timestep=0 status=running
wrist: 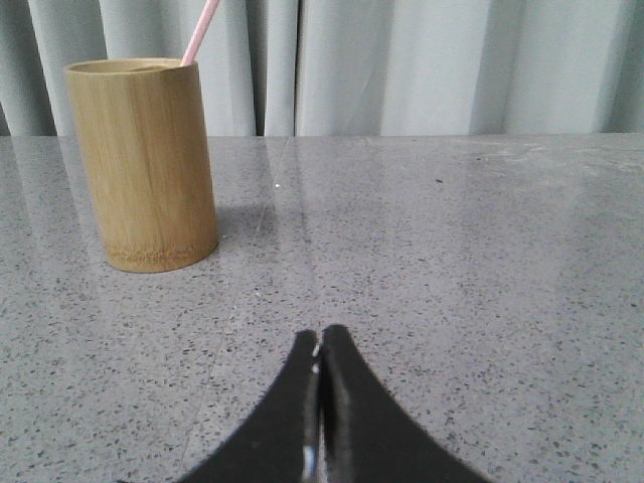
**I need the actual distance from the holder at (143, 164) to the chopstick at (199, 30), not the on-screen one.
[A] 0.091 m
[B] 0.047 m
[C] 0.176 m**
A

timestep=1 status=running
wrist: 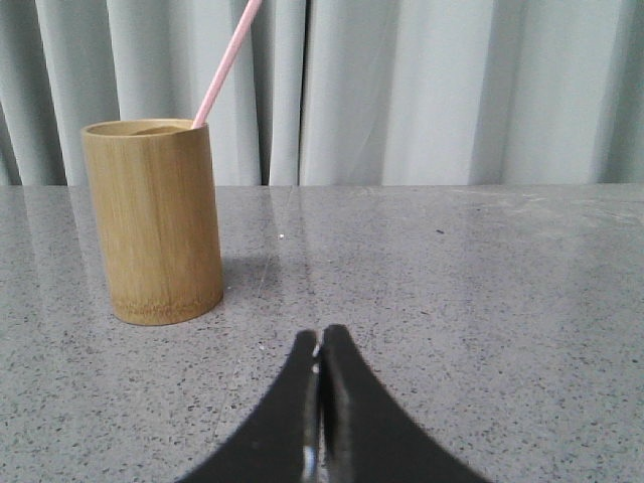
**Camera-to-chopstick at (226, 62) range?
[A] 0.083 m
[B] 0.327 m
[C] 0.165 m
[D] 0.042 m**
B

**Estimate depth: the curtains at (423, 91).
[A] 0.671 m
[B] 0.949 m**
A

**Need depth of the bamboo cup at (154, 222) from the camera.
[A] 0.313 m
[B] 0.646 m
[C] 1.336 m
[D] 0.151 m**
A

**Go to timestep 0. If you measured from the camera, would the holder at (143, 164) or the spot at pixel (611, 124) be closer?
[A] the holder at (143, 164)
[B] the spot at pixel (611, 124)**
A

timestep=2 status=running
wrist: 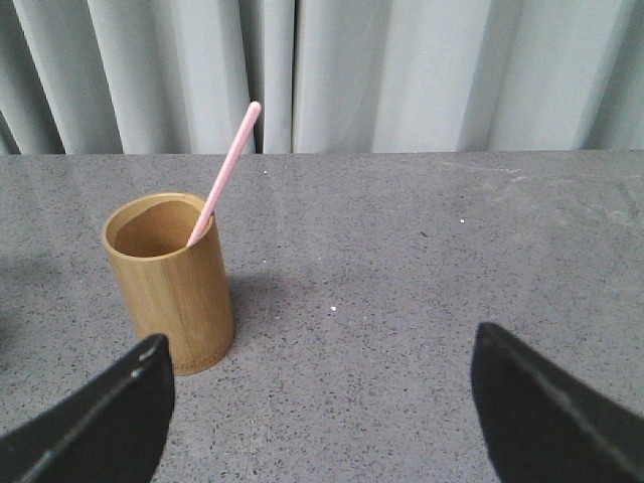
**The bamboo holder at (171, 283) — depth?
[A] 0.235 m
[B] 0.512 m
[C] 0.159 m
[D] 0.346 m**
D

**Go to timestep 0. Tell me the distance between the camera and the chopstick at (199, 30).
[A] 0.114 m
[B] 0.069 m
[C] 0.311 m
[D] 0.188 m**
C

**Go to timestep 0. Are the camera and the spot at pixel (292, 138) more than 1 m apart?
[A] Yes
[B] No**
B

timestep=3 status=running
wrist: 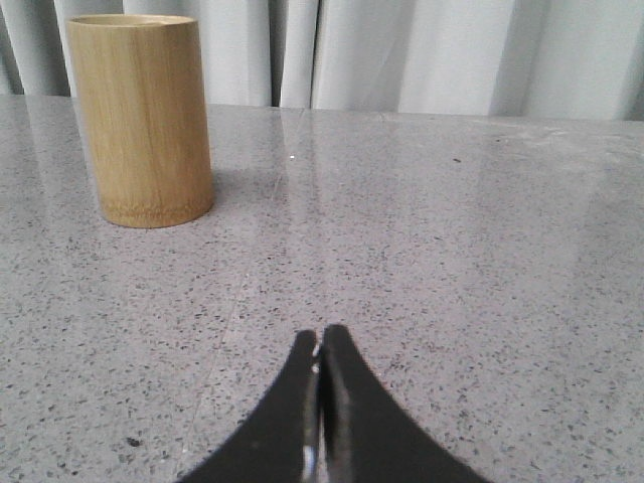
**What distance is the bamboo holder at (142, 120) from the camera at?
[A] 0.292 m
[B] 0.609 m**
A

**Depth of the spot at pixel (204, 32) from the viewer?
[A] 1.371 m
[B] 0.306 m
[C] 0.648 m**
C

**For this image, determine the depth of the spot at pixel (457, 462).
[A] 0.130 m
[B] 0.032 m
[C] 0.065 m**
C

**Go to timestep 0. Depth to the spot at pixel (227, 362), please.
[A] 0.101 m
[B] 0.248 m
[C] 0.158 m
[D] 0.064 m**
B

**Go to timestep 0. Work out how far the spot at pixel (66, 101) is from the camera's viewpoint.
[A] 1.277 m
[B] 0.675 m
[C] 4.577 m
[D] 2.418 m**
B

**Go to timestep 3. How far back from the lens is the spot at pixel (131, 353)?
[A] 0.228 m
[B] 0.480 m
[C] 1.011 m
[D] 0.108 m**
A

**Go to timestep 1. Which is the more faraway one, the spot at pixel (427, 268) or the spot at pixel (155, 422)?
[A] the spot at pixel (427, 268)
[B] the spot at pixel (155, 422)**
A

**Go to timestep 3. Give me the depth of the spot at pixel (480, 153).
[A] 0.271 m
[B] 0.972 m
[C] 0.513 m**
C

